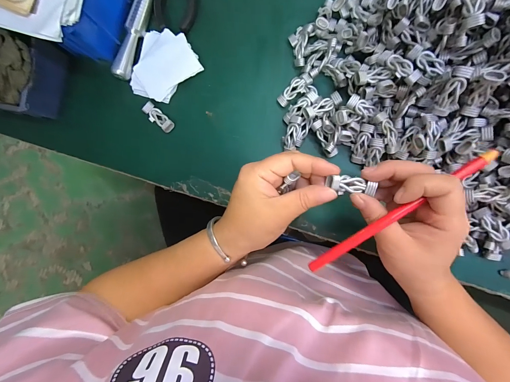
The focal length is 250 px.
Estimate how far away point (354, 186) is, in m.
0.214
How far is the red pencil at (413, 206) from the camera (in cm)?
20.5
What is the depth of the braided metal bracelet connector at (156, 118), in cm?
32.0
